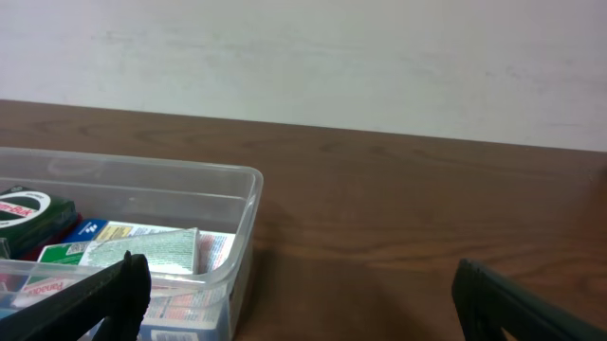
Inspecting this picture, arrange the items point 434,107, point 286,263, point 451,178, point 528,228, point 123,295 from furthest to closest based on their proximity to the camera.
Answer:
point 434,107, point 451,178, point 528,228, point 286,263, point 123,295

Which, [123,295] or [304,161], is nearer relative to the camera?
[123,295]

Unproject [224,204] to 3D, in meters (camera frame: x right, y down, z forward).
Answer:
(-0.074, 0.034, 0.298)

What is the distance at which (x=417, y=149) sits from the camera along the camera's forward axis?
0.542m

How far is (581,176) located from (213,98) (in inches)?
25.42

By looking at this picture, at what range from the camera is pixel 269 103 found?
56.8cm

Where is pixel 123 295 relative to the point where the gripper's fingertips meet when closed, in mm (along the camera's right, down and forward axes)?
(-47, -1, -13)

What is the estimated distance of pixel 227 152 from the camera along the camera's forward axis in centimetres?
50.1

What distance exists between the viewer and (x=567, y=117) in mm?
526

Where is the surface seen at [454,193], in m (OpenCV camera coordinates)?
(0.220, 0.035, 0.438)

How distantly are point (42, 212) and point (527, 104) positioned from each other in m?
0.683

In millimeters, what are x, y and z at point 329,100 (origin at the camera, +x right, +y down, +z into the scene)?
(52, -122, 550)

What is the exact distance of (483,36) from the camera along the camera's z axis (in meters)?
0.474

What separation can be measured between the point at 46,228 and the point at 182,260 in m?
0.129

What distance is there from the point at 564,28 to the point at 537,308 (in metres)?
0.573

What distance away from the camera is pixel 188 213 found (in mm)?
307

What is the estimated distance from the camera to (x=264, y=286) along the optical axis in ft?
0.960

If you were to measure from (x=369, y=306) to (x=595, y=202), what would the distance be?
39.9 cm

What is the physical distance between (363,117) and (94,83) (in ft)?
1.725

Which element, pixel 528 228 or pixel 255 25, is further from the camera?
pixel 255 25

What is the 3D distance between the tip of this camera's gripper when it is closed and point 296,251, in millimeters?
243

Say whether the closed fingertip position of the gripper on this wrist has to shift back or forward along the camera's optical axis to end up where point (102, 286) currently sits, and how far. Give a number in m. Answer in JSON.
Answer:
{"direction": "back", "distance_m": 0.021}

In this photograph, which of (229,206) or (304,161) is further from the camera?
(304,161)

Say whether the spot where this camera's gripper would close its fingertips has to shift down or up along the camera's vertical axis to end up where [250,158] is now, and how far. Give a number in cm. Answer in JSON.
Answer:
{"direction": "up", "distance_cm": 5.2}

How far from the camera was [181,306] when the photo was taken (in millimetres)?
218

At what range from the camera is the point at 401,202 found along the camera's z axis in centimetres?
41.4

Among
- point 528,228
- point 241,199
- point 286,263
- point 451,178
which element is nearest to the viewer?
point 241,199
